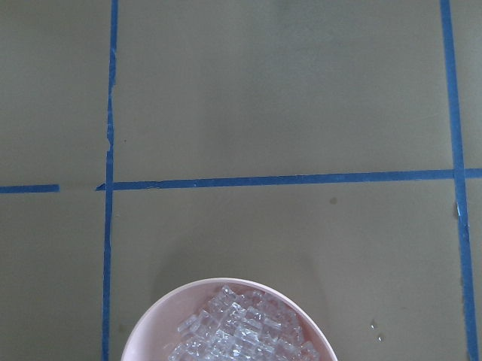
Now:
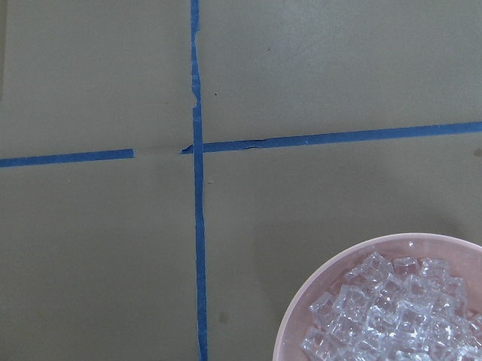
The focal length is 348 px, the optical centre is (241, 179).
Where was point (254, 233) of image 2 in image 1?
[149, 260]
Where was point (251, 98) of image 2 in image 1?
[153, 146]
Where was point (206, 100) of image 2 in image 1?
[117, 145]
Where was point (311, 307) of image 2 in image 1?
[179, 325]
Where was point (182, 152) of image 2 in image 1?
[96, 189]
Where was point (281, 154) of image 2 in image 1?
[174, 194]
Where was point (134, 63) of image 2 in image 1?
[62, 111]
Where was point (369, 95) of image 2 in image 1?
[247, 147]
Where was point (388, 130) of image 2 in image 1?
[261, 178]
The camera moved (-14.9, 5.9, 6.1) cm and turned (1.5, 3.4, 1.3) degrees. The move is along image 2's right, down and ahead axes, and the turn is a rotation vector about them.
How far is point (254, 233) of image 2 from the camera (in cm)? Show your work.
Same point in image 1: (149, 260)
Lens distortion: small
Without the rotation = (149, 260) rotated by (-1.5, -3.4, -1.3) degrees = (128, 274)
Shift in x = 128 − 254 = -126 px
Pixels from centre = 128 − 241 = -113 px
Depth = (focal length × move right − pixels from centre × move ahead) / shift = (348 × (-14.9) − (-113) × 6.1) / (-126) = (-5185.2 − (-689.3)) / (-126) = -4495.9 / (-126) = 35.7 cm
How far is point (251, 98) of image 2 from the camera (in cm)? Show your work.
Same point in image 1: (153, 146)
Lens distortion: small
Without the rotation = (153, 146) rotated by (-1.5, -3.4, -1.3) degrees = (130, 157)
Shift in x = 130 − 251 = -121 px
Pixels from centre = 130 − 241 = -111 px
Depth = (focal length × move right − pixels from centre × move ahead) / shift = (348 × (-14.9) − (-111) × 6.1) / (-121) = (-5185.2 − (-677.1)) / (-121) = -4508.1 / (-121) = 37.3 cm
